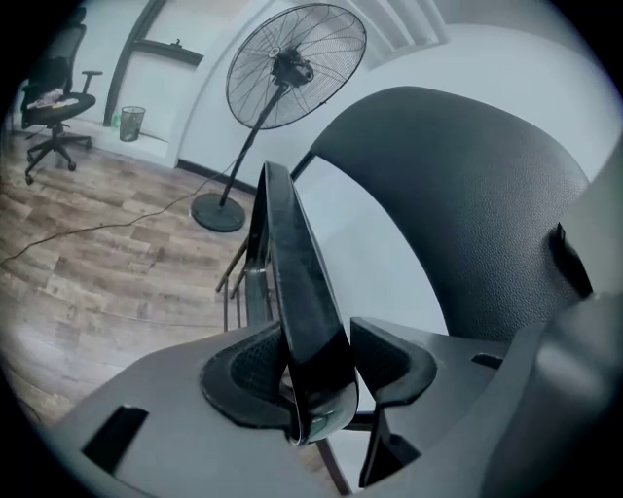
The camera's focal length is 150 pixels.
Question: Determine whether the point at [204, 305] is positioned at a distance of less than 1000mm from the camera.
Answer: Yes

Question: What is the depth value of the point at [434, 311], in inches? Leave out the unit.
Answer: 12.4

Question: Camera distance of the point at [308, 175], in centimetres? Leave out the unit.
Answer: 93.2

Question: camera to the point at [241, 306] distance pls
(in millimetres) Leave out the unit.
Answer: 694

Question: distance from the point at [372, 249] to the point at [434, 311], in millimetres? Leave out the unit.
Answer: 278

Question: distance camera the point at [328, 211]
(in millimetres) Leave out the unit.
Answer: 710

